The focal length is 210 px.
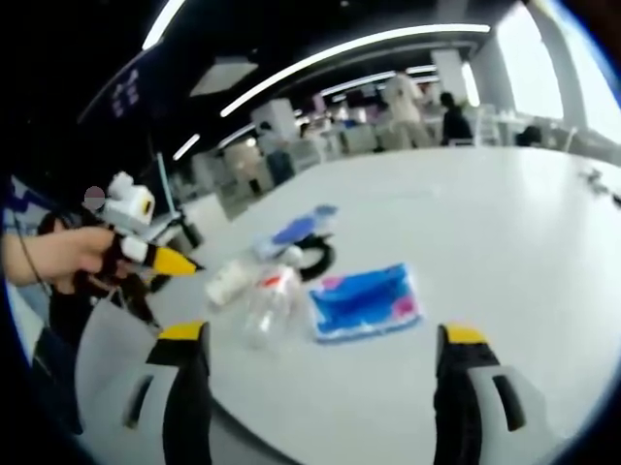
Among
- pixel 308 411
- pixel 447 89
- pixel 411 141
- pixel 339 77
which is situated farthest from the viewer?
pixel 339 77

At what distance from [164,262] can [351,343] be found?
0.230 meters

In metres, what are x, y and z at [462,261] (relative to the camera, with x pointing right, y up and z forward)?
(0.214, -0.038, 0.258)

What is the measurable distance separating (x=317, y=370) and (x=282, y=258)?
0.214 meters

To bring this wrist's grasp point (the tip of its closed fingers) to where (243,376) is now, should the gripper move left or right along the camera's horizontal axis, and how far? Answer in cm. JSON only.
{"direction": "left", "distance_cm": 11.2}

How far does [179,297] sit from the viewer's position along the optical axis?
414mm

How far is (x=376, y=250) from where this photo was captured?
0.354m

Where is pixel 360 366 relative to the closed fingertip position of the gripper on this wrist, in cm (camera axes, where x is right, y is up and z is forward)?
(3.1, -8.6, 5.9)

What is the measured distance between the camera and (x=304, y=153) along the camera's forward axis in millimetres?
2894

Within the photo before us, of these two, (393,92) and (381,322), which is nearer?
(381,322)

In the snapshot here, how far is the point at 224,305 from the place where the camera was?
0.343 metres

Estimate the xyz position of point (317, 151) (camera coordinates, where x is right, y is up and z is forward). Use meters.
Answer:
(-0.048, 1.226, 2.818)

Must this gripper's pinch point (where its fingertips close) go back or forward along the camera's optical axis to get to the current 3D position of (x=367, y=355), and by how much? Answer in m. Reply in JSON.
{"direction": "forward", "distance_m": 0.069}

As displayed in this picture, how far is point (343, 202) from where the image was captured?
0.588 meters

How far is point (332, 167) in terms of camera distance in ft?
3.488

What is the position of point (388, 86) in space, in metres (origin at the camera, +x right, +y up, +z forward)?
(0.870, 1.931, 2.044)

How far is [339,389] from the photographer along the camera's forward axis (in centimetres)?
16.9

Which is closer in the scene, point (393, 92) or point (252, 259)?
point (252, 259)

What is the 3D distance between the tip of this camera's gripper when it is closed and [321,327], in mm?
121

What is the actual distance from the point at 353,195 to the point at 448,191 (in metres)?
0.282

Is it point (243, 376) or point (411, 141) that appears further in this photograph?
point (411, 141)

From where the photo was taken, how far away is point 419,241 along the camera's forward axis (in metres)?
0.332

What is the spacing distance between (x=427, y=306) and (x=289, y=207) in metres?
0.564

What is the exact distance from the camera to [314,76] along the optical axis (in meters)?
4.225

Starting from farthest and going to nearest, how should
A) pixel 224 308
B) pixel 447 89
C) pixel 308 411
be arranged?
pixel 447 89 → pixel 224 308 → pixel 308 411

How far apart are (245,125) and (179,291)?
207.60 inches

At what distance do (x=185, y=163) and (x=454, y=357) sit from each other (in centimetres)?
569.8
